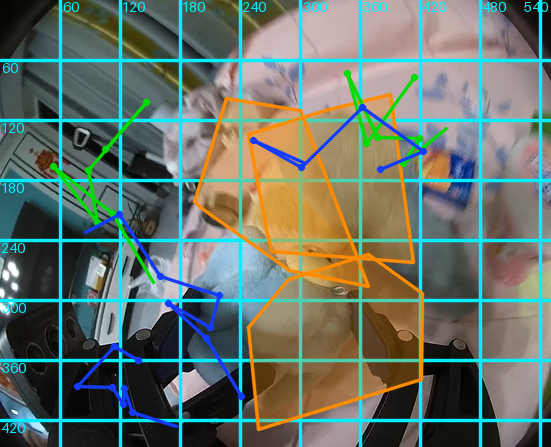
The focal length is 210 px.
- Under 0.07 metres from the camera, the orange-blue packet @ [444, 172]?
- no
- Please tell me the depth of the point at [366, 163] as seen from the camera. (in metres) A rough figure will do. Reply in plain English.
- Along the camera's viewing axis, the point at [366, 163] is 0.17 metres out.
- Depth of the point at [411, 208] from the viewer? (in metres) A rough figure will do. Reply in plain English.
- From the lens, the point at [411, 208] is about 0.17 metres away.
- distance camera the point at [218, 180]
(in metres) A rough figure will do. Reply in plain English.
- Looking through the camera, the point at [218, 180] is about 0.46 metres away.
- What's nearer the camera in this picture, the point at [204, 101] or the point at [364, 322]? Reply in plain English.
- Weighing the point at [204, 101] against the point at [364, 322] for camera distance, the nearer is the point at [364, 322].
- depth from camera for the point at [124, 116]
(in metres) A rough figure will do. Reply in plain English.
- The camera is separated from the point at [124, 116] by 1.01 metres.
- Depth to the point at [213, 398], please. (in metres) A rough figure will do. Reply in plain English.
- Judging by eye, the point at [213, 398] is 0.07 metres from the camera.
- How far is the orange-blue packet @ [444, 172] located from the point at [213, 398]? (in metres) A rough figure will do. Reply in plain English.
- Between the orange-blue packet @ [444, 172] and the point at [213, 398], the distance is 0.23 metres.
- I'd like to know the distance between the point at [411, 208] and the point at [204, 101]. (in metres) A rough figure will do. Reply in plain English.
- The real-world distance between the point at [411, 208] and the point at [204, 101] is approximately 0.50 metres.
